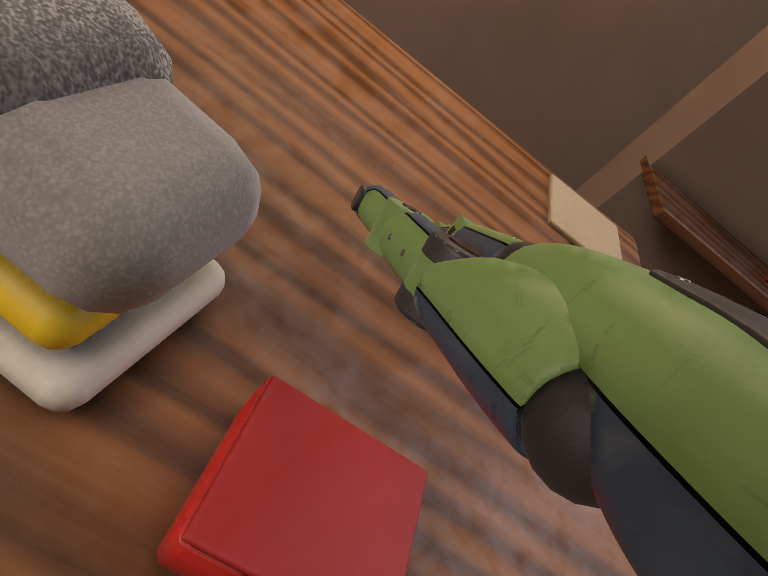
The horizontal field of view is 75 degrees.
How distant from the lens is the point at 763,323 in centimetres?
7.0

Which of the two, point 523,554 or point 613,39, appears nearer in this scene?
point 523,554

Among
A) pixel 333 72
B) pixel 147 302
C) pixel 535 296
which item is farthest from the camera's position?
pixel 333 72

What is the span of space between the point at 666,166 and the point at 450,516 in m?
1.184

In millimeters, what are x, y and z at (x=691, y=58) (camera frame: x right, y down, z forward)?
(841, -628, 1369)

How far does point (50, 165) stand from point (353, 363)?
0.911 ft

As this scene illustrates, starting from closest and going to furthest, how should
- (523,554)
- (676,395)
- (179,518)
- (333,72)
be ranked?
1. (676,395)
2. (179,518)
3. (523,554)
4. (333,72)

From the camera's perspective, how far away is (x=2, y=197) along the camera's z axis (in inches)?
7.84

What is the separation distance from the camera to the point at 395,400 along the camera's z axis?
17.05 inches

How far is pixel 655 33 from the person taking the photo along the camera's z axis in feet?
4.446

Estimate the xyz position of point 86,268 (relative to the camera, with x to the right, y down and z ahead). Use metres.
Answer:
(-0.123, -0.008, 0.206)

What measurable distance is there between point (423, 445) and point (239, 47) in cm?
50.9

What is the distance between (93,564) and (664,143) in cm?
142.2

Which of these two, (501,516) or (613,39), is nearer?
(501,516)

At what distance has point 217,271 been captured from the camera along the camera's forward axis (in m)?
0.367

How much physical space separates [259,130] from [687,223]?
1017 millimetres

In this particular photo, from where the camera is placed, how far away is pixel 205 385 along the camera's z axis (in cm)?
34.8

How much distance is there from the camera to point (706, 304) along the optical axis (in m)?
0.076

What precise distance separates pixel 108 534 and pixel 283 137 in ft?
1.363

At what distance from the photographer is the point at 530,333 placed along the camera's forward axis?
0.086 m

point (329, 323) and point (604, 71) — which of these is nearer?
point (329, 323)

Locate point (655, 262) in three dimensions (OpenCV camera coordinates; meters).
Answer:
(0.774, -0.073, 1.427)

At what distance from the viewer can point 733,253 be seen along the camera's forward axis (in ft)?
3.986
